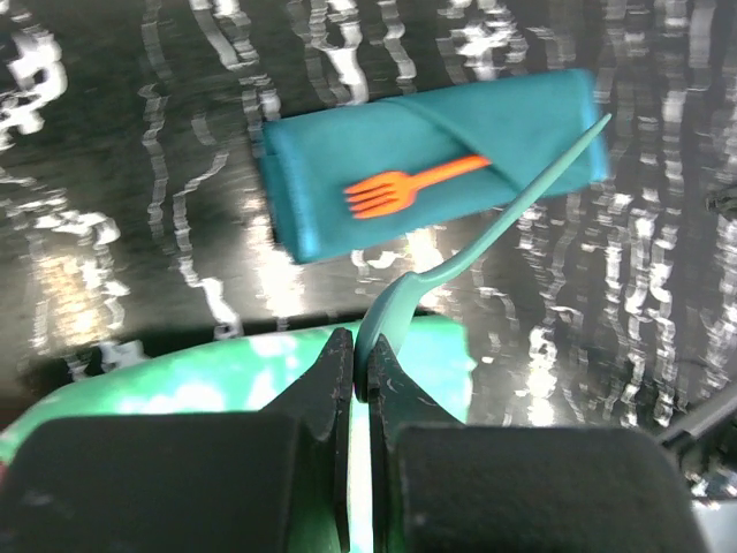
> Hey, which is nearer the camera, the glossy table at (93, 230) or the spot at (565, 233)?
the glossy table at (93, 230)
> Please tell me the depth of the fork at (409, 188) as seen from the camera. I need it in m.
0.27 m
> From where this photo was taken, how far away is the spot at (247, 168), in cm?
25 cm
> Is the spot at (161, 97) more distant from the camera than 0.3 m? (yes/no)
no
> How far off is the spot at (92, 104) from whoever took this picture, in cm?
21 cm
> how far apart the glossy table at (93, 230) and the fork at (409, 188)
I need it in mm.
173 mm
